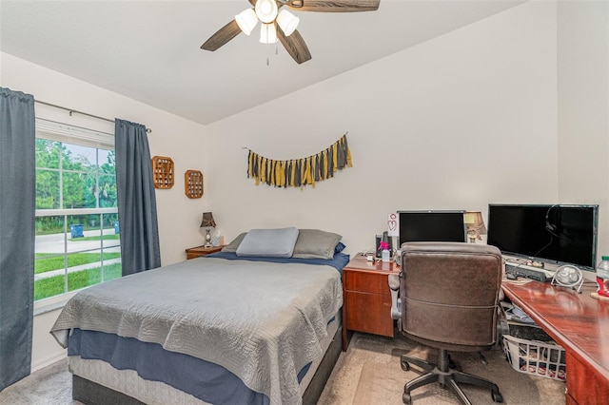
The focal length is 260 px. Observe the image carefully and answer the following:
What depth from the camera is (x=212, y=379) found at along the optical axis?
1259mm

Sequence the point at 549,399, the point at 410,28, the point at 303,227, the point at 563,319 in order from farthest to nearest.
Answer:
the point at 303,227, the point at 410,28, the point at 549,399, the point at 563,319

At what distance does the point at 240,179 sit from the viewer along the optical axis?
3.68 meters

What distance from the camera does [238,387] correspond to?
1.20m

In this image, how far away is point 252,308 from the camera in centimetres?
140

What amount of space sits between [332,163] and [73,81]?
2.65 metres

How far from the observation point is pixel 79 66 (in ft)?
7.22

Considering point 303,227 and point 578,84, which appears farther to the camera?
point 303,227

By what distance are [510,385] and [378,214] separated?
1714mm

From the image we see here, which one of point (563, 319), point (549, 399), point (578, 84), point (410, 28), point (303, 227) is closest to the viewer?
point (563, 319)

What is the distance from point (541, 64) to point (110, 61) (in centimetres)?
380

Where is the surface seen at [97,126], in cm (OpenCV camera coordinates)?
(-208, -76, 257)

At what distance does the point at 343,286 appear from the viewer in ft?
7.64

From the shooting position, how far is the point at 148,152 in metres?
2.91

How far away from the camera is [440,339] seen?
154cm

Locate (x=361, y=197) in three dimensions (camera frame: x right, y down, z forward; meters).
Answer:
(0.66, -0.06, 3.00)

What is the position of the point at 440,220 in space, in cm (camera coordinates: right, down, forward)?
(124, 16, 235)

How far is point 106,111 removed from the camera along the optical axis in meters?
2.62

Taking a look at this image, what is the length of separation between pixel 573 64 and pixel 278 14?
2346 mm

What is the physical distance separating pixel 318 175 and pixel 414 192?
1.12m

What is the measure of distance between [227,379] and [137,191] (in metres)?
2.33

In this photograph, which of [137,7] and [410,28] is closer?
[137,7]

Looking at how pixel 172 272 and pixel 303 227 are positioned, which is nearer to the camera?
pixel 172 272
